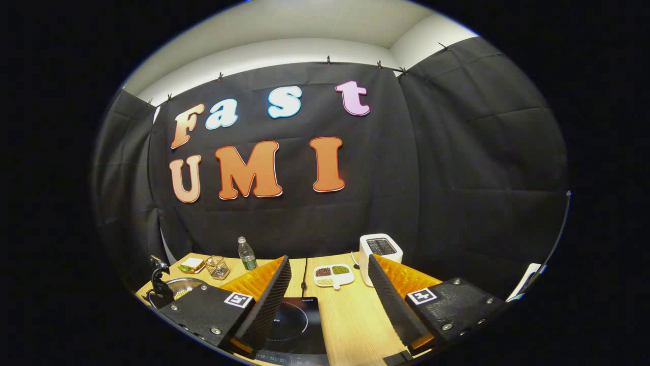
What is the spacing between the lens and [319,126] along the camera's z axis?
0.795 m

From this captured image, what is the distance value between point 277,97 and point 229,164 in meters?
0.500

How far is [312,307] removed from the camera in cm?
34.9

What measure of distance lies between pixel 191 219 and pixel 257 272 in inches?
37.10

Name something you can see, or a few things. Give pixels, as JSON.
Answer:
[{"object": "pot", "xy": [180, 287]}, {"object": "cooktop", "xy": [294, 325]}]

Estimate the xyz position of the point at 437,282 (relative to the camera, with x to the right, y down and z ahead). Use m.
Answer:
(0.073, 0.071, 0.069)

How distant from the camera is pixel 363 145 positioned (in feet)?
2.698

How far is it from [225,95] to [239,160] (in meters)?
0.503

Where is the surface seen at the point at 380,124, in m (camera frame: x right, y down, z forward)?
(0.309, -0.402, 0.835)

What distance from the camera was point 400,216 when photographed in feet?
2.811

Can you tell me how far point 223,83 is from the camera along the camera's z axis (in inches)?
27.23

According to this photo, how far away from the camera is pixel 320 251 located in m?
0.824

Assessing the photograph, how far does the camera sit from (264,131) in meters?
0.761

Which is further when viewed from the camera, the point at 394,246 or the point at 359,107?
the point at 359,107

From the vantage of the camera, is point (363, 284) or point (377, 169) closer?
point (363, 284)

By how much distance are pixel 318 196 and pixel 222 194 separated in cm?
51.3

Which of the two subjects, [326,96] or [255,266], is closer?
[255,266]

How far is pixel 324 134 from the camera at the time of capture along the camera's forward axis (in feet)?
2.625
